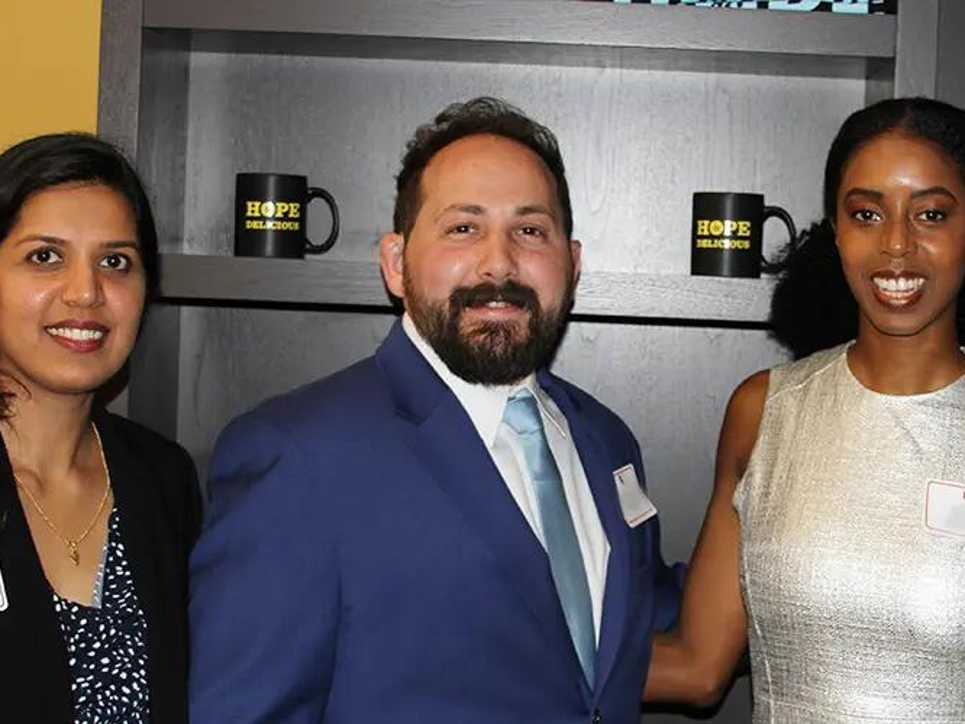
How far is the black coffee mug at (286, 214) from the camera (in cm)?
277.0
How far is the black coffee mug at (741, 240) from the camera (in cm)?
277.0
